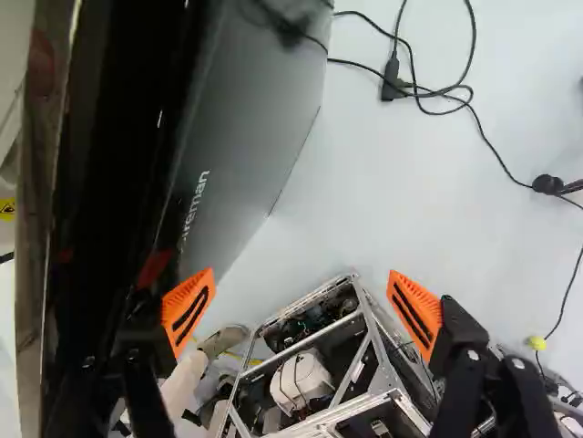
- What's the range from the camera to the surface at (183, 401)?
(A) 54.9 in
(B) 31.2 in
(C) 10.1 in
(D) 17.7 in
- B
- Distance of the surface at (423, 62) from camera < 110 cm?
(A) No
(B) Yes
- B
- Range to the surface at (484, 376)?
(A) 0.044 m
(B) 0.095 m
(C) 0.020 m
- B
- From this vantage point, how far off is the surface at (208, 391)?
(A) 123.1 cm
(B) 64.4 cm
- A
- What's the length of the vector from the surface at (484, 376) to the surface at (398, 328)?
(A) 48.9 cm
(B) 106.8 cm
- B
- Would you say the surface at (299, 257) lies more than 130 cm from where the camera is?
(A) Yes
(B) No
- B
